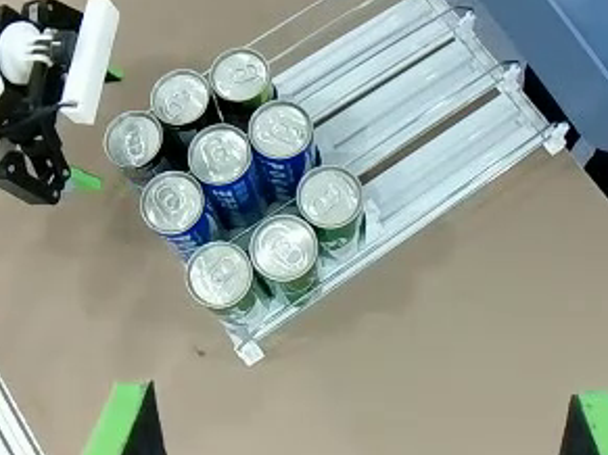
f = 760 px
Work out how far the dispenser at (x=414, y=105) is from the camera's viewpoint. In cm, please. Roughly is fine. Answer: 74
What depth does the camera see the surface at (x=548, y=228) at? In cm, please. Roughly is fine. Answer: 70
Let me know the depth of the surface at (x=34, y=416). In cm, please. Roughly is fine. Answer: 69
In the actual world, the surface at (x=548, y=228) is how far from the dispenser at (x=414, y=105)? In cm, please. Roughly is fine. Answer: 18
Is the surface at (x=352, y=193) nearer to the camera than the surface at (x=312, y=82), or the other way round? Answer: surface at (x=352, y=193)
